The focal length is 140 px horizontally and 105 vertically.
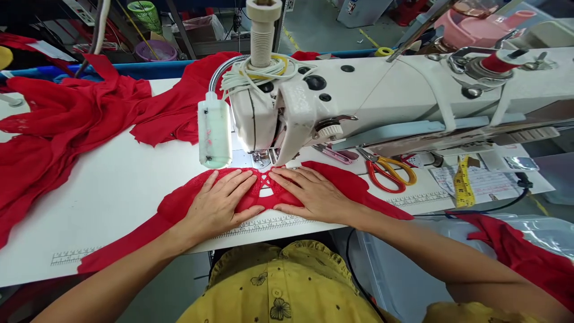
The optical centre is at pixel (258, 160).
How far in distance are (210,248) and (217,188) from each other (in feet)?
0.432

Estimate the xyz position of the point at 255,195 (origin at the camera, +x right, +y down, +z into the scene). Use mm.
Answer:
(-5, 91, 276)

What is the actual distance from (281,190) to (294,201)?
35 millimetres

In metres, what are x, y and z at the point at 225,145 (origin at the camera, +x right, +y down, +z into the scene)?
(-0.028, -0.017, 0.119)

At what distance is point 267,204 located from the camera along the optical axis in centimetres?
26.9

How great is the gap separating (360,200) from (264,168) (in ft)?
0.686

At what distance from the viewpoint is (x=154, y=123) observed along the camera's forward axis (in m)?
0.287

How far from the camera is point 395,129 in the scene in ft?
0.366

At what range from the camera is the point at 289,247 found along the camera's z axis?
0.354 metres

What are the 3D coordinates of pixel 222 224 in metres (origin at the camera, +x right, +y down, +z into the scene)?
(-0.057, 0.135, 0.225)

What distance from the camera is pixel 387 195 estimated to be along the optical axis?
0.293 m

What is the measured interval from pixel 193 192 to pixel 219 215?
7.8 cm

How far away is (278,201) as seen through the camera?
0.894 ft

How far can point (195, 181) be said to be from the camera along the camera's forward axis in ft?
0.884

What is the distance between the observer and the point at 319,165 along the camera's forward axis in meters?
0.296

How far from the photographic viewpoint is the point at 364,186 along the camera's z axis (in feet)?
0.922
